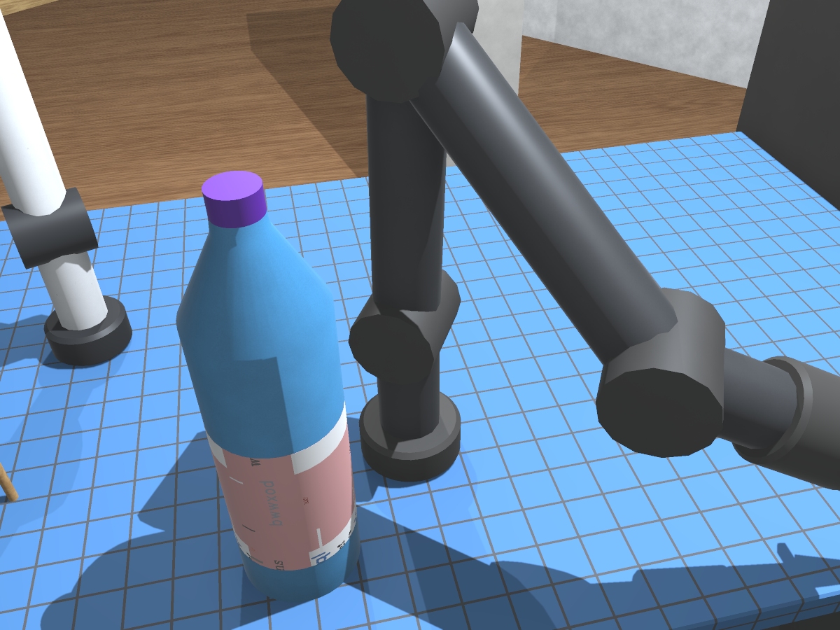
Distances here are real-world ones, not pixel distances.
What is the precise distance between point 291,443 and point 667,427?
0.687 ft

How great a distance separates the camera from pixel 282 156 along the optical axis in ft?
8.649

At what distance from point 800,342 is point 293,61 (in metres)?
2.939

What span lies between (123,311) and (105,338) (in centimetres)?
3.7

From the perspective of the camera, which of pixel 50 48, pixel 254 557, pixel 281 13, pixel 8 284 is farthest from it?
pixel 281 13

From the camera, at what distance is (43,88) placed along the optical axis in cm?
313.1

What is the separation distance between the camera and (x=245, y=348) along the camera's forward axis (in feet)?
1.309

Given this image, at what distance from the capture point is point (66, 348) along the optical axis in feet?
2.380

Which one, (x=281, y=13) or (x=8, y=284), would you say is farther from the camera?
(x=281, y=13)

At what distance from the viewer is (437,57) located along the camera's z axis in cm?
40.2

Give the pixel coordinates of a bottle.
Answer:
[271,396]

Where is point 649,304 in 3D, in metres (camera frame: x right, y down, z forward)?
(0.122, -0.005, 0.407)

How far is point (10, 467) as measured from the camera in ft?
2.123

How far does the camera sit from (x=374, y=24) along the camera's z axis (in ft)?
1.318

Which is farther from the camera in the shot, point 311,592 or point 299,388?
point 311,592

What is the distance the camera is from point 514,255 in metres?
0.877

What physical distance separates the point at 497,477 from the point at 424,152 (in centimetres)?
29.3

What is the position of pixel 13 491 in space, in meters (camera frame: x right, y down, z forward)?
(-0.325, 0.142, 0.616)
